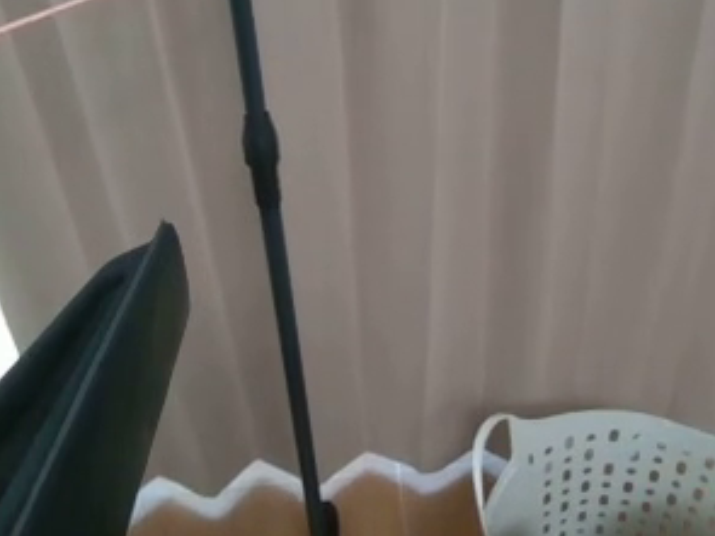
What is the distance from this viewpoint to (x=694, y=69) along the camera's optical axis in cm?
97.0

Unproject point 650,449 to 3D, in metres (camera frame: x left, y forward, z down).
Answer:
(-0.422, 1.093, 0.261)

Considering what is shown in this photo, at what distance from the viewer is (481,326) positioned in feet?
4.01

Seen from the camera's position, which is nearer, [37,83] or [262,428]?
[37,83]

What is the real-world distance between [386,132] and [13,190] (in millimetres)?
480

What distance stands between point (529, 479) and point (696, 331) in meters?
0.40

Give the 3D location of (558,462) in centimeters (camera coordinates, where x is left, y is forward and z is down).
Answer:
(-29.1, 110.8, 28.0)

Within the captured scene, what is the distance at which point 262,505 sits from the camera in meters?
1.35

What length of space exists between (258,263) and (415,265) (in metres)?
0.23

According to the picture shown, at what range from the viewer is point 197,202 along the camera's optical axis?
1.08 metres

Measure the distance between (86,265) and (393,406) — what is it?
0.53 m

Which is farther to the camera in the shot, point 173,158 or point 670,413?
point 670,413

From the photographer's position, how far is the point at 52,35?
92.4 cm

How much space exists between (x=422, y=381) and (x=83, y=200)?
0.58m

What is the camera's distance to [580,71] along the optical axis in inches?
38.27

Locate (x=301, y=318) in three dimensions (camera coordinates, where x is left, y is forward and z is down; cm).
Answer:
(8.1, 118.6, 7.6)

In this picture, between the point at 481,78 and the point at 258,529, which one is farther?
the point at 258,529

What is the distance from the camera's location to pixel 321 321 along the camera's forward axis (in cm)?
119.9

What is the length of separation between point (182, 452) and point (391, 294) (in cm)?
44.4

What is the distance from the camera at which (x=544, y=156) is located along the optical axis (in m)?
1.03

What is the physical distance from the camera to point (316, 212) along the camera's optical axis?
1093mm
